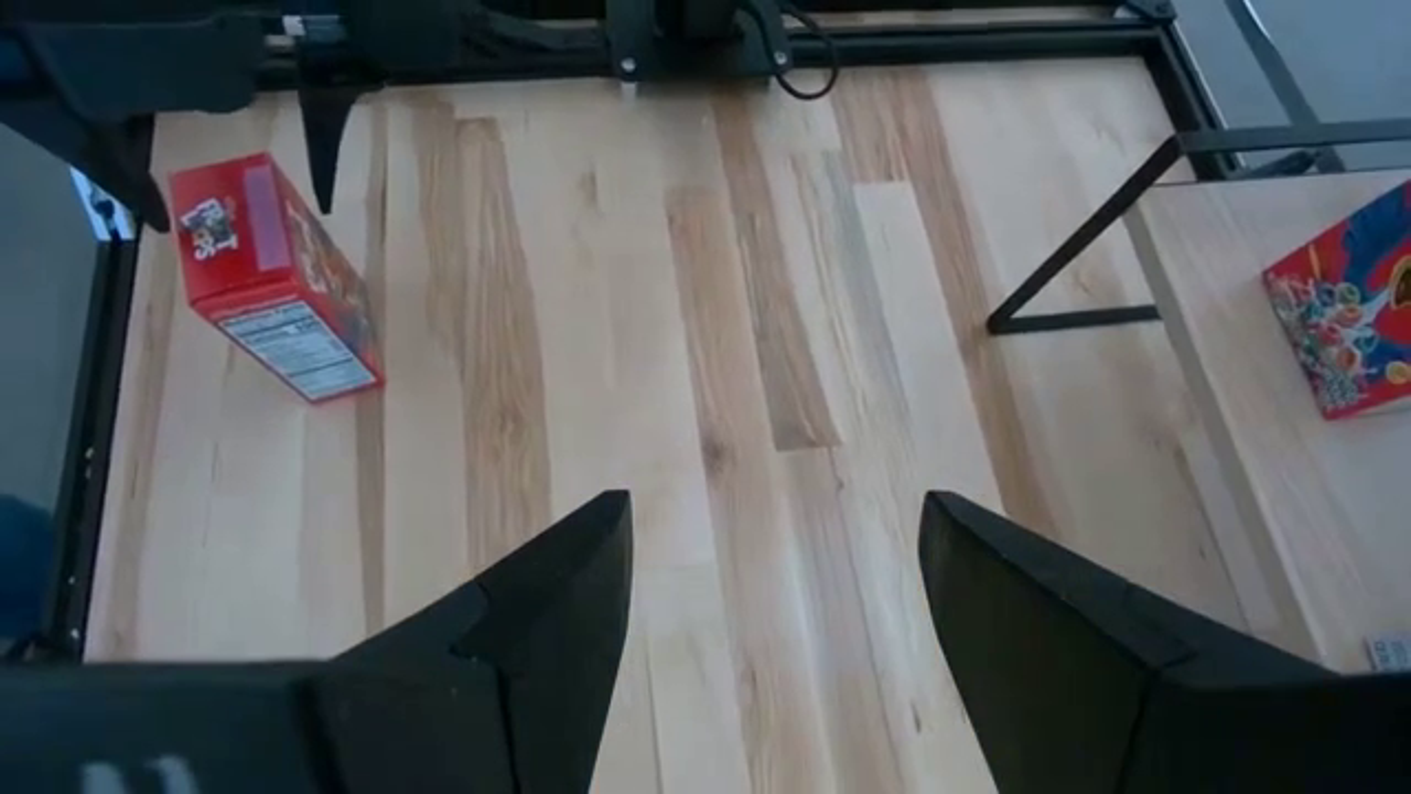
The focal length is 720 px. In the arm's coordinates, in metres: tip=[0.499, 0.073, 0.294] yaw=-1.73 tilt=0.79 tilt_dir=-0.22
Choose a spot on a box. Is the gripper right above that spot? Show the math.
Box: at (276, 290)
Going straight down, the gripper lands at: (694, 666)
Gap right in the picture: about -0.187 m
Gap up in the picture: about 0.139 m
Picture right, in the arm's axes = (cos(yaw), sin(yaw)) = (cos(-1.73), sin(-1.73)) = (-0.159, -0.987)
Picture up, in the arm's axes = (-sin(yaw), cos(yaw)) = (0.987, -0.159)
Move = gap right * picture right + gap up * picture up = -0.187 * (-0.159, -0.987) + 0.139 * (0.987, -0.159) = (0.167, 0.162) m
Goal = tip + move = (0.499, 0.073) + (0.167, 0.162) = (0.666, 0.235) m
Distance to move = sqrt(0.167^2 + 0.162^2) = 0.233 m
Lined up (within 0.02 m)? 0.233 >= 0.02, so no
